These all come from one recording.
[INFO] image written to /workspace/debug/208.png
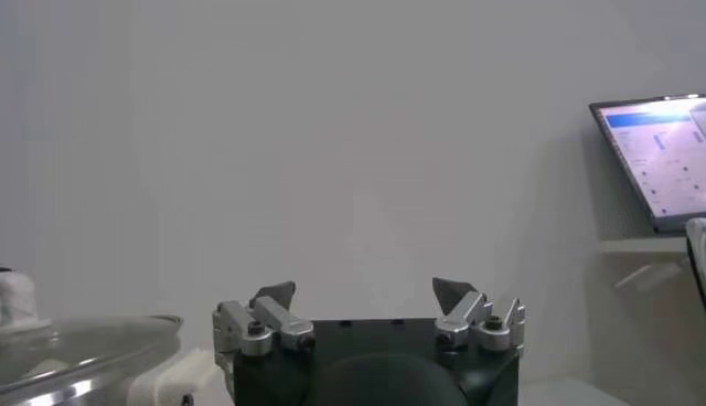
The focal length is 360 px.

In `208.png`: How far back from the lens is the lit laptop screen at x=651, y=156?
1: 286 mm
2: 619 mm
2: 619 mm
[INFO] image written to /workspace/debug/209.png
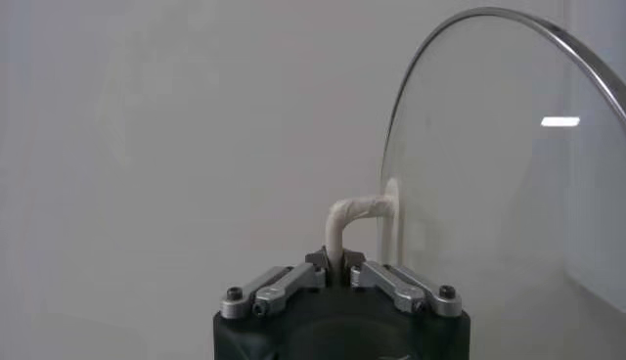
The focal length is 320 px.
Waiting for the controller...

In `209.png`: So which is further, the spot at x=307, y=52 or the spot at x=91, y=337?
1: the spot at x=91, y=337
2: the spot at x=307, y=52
1: the spot at x=91, y=337
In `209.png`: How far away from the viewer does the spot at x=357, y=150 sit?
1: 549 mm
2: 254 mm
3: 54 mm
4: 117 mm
1: 549 mm
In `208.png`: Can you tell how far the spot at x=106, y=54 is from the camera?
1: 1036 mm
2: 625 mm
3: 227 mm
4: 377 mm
2: 625 mm
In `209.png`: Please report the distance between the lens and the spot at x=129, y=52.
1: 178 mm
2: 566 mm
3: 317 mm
2: 566 mm
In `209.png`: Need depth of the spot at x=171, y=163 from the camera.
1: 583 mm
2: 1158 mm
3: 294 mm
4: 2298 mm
1: 583 mm
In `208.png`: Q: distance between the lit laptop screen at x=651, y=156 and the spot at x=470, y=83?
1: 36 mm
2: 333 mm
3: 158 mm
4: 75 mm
2: 333 mm
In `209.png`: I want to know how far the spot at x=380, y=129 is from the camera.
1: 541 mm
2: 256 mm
1: 541 mm
